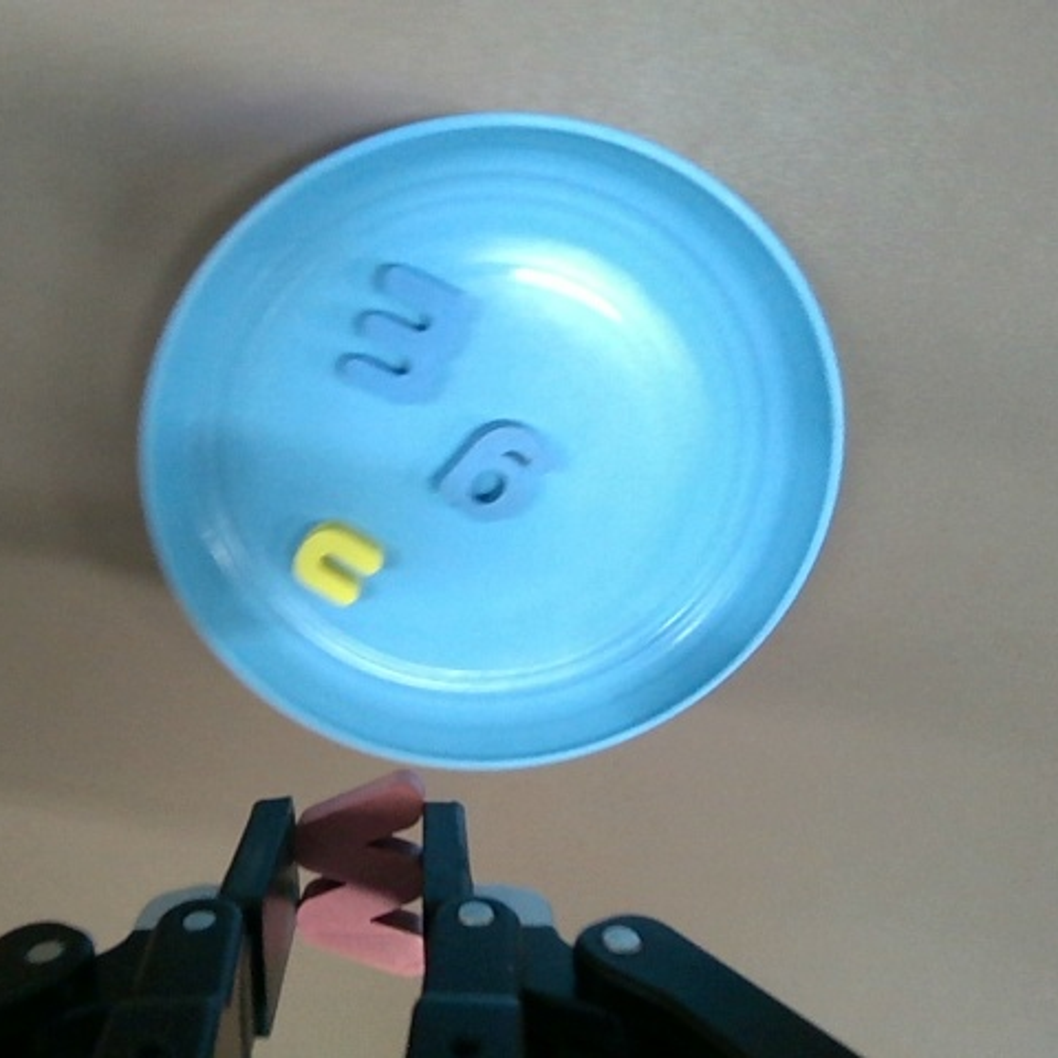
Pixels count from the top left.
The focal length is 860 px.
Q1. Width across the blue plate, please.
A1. ~19.4 cm

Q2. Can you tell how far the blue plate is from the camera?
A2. ~25.3 cm

